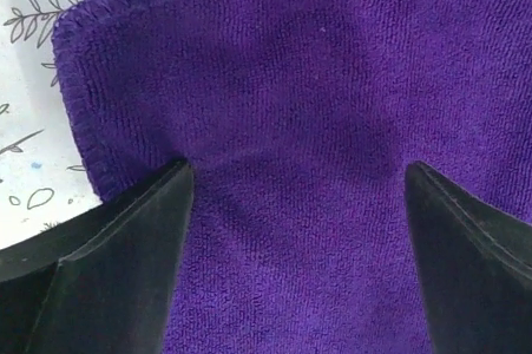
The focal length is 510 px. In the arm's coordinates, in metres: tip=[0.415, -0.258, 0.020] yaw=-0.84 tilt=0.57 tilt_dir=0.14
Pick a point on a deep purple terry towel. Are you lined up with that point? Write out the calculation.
Deep purple terry towel: pixel (306, 57)
Going straight down, the gripper lands at: (287, 154)
Offset right in the image: about 0.005 m
Offset up in the image: about 0.031 m
Image right, in the arm's axes = (cos(yaw), sin(yaw)) = (cos(-0.84), sin(-0.84)) = (0.667, -0.745)
Image up, in the arm's axes = (-sin(yaw), cos(yaw)) = (0.745, 0.667)
Move = offset right * image right + offset up * image up = 0.005 * (0.667, -0.745) + 0.031 * (0.745, 0.667) = (0.026, 0.017) m
Target = tip + move = (0.415, -0.258) + (0.026, 0.017) = (0.441, -0.241) m
Distance to move = sqrt(0.026^2 + 0.017^2) = 0.031 m
Lined up (within 0.02 m)? 0.031 >= 0.02, so no
